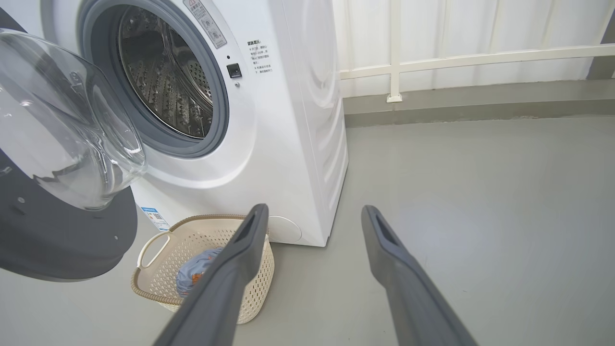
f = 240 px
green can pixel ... Can't see any green can
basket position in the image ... (197, 240)
